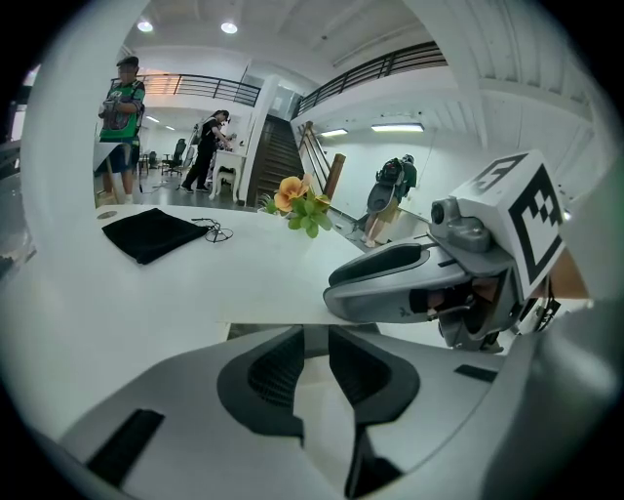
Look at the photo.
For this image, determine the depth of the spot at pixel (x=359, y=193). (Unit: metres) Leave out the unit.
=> 3.41
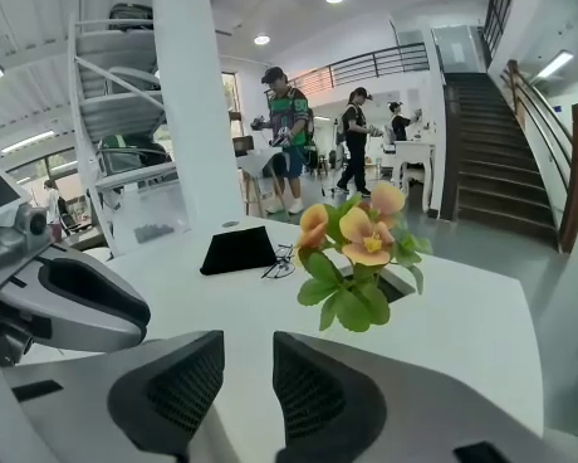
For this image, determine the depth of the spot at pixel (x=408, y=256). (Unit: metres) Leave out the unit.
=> 0.14
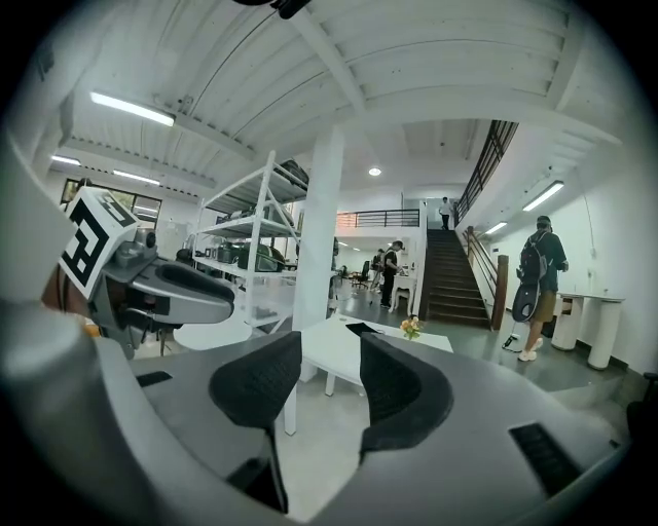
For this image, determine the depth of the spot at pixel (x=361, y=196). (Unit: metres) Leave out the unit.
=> 7.37
